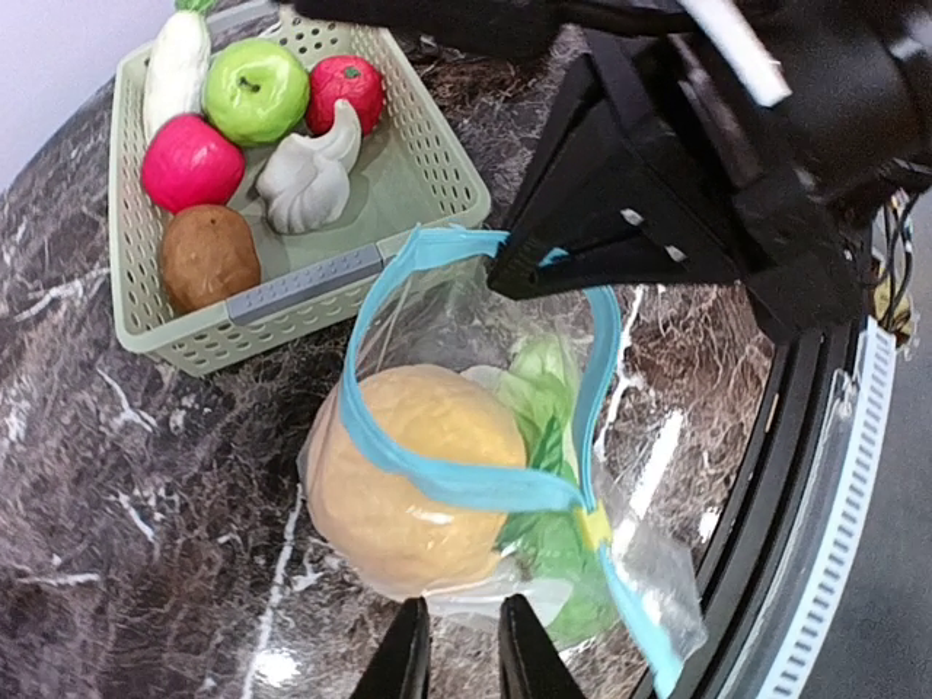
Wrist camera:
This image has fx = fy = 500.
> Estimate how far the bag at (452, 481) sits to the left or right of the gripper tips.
0.003 m left
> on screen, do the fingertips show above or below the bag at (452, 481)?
below
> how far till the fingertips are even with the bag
0.036 m
